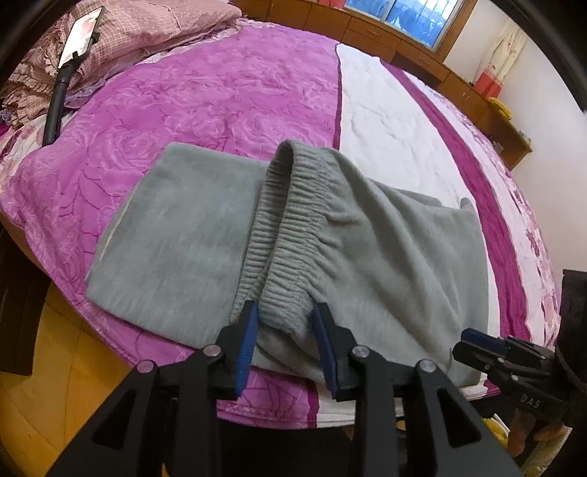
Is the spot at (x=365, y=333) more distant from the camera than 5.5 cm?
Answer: Yes
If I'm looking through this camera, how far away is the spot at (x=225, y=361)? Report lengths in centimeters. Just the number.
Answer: 7
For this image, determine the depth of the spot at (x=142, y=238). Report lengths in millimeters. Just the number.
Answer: 122
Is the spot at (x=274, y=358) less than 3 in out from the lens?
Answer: No
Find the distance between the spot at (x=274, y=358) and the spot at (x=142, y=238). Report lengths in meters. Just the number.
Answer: 0.11
